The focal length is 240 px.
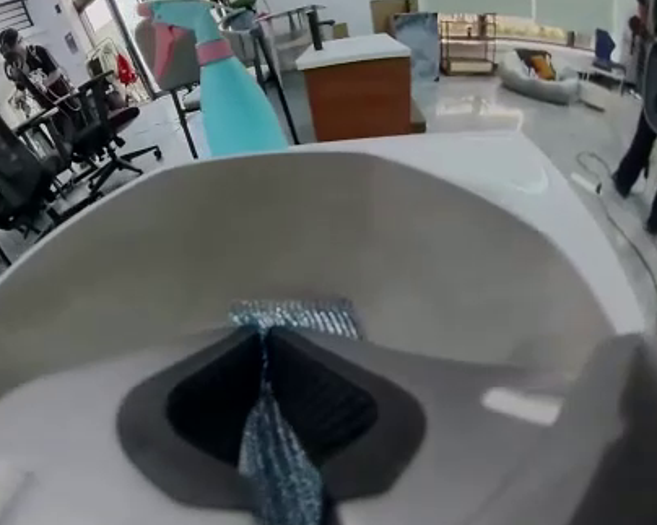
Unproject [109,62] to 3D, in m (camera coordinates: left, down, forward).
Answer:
(3.630, -3.358, 2.155)

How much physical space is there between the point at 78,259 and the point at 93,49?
19.513 feet

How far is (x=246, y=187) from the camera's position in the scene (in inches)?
4.95

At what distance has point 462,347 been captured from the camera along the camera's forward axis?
6.20 inches

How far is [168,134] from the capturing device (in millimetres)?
1748

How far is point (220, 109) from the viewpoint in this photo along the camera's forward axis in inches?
6.54

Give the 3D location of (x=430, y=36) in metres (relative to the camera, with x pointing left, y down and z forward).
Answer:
(-1.341, -2.398, 2.054)

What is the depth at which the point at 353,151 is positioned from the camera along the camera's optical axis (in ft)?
0.44

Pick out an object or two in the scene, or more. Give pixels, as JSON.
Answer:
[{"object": "scrubber", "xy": [282, 473]}]

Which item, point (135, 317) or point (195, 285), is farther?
point (195, 285)

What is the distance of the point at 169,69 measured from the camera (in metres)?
0.56

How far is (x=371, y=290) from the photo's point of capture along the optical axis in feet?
0.56

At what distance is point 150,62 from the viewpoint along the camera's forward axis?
1.748ft

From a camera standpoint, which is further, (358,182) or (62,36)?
(62,36)

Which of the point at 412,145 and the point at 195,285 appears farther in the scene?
the point at 412,145

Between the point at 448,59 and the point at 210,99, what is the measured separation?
3.73m

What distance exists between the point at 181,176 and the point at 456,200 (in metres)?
0.15

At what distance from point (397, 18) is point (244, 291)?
129.33 inches
